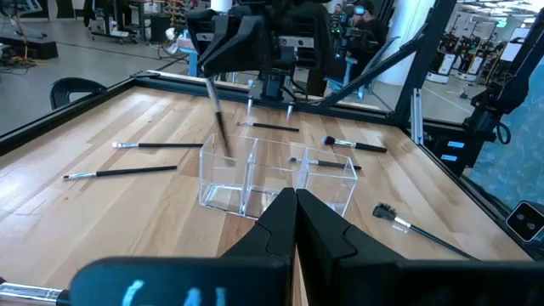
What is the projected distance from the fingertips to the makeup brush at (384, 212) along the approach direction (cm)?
I'd say 24.2 cm.

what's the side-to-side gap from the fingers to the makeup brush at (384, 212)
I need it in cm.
14.5 cm right, more or less.

